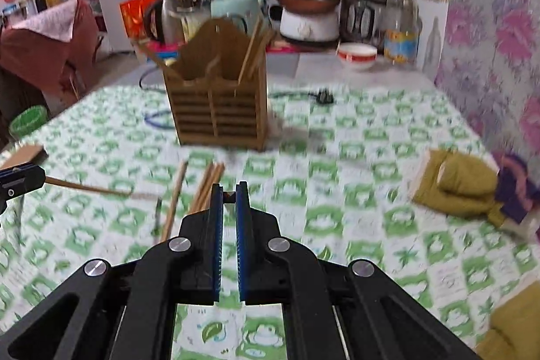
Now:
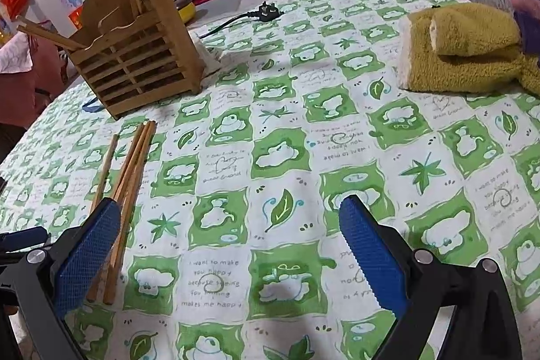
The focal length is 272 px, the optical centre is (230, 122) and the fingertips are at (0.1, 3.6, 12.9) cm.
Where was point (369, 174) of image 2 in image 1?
[375, 249]
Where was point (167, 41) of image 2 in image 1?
[257, 108]
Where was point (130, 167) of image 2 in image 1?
[203, 196]
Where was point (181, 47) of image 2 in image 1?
[262, 113]
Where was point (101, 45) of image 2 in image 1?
[201, 87]
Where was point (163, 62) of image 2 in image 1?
[245, 121]
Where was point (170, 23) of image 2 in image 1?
[262, 93]
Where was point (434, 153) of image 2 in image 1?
[415, 246]
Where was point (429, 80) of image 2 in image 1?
[428, 199]
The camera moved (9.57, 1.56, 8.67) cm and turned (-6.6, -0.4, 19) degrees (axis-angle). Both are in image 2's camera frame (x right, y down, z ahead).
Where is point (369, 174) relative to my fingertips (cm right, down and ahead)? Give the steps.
Same point in image 1: (375, 249)
Lens distortion: too large to triangulate
Estimated depth ~ 15.4 cm
Right of the camera ~ 8.8 cm
Down from the camera ~ 3.3 cm
From the fingertips = (right, down, depth) - fingertips = (8.8, 3.3, 15.4) - (0.1, 3.6, 12.9) = (8.7, -0.3, 2.5) cm
Would the fingertips close on that exact spot? no
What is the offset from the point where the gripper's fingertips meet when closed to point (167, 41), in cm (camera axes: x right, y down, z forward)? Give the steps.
Same point in image 1: (257, 108)
Lens distortion: small
Corrected for the turn = (257, 108) rotated by (6.6, 0.4, -19) degrees = (248, 68)
Parallax in x = 248 - 167 = 81 px
Pixels from centre = 248 - 230 = 18 px
Depth = (focal length * move right - pixels from centre * move ahead) / parallax = (272 * 9.57 - 18 * 8.67) / 81 = (2603.04 - 156.06) / 81 = 2446.98 / 81 = 30.2 cm
Right of the camera ~ -7.4 cm
Down from the camera ~ -9.5 cm
From the fingertips = (right, down, depth) - fingertips = (-7.4, -9.5, 30.2) - (0.1, 3.6, 12.9) = (-7.5, -13.1, 17.3) cm
Would the fingertips close on that exact spot? no
